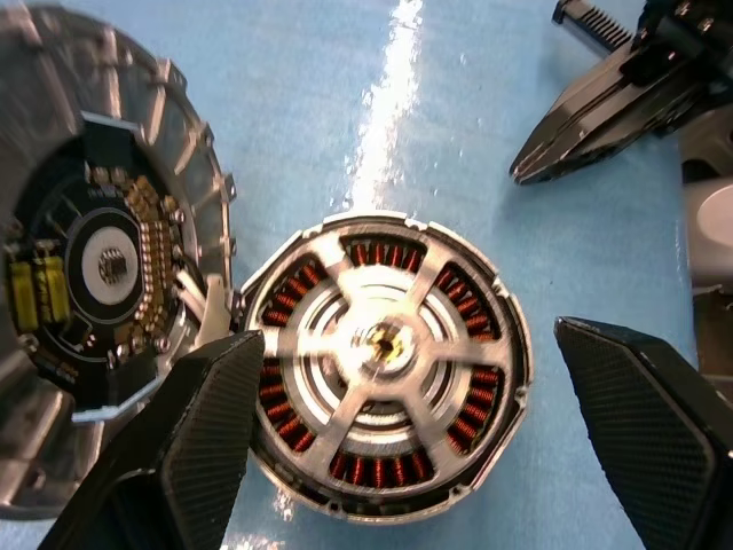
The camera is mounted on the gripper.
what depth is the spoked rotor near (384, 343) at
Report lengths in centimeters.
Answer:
14.5 cm
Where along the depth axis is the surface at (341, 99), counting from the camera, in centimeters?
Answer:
21.0 cm
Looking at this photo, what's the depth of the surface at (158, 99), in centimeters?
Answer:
10.9 cm
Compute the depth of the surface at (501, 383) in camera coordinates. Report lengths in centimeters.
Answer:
14.1 cm
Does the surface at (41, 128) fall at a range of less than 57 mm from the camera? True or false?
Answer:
False
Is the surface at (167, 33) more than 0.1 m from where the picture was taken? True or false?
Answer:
True
